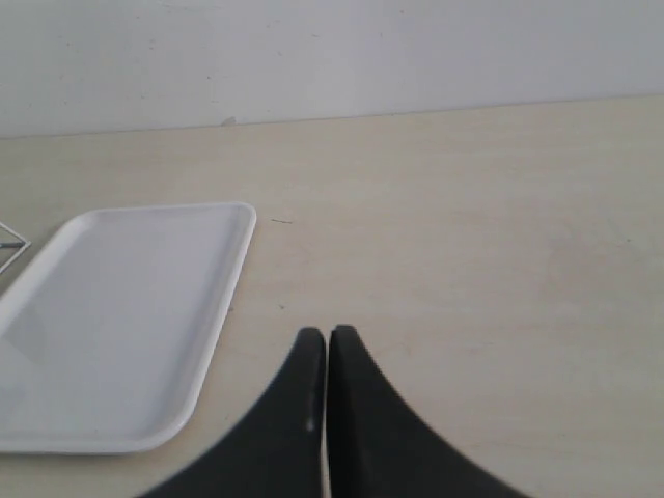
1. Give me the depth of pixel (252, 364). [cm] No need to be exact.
35 cm
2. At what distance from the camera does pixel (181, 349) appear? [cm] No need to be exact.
37 cm
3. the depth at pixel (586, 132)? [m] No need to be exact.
0.56 m
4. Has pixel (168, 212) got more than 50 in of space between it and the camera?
No
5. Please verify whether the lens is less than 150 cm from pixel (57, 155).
Yes
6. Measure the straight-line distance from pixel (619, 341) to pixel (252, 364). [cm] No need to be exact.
24 cm
